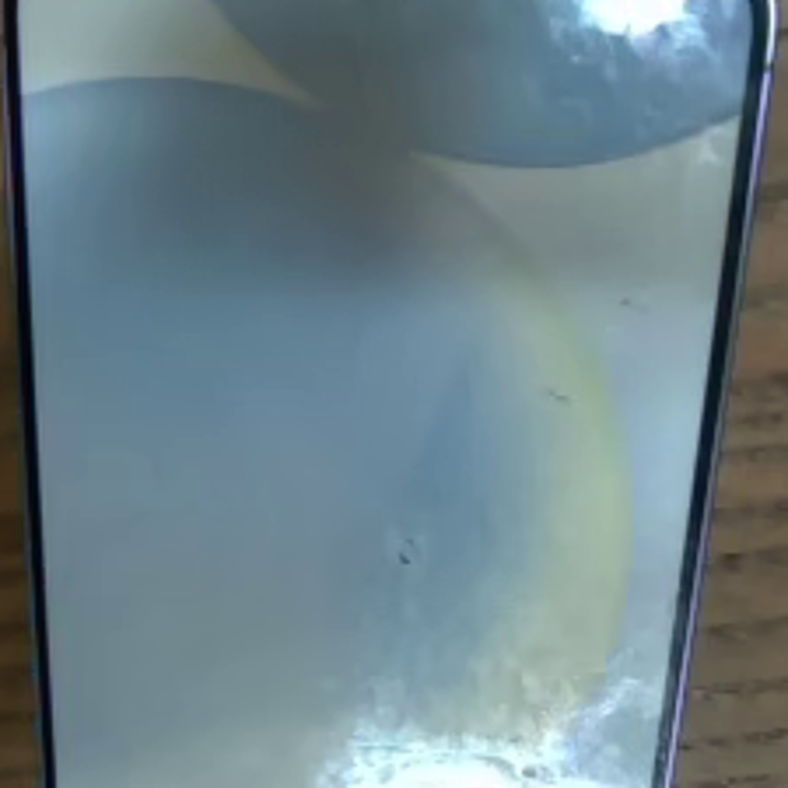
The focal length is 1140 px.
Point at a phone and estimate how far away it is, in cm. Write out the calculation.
Location: (379, 127)
Edges: (26, 474), (712, 474)
Size in the image = 712 − 26 = 686 px
Actual size ≈ 7.5 cm
Depth = focal length × actual size ÷ size in the image = 1140 × 7.5 ÷ 686 = 12.5 cm
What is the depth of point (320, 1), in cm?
11.0
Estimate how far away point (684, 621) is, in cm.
12.7
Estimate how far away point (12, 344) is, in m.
0.130
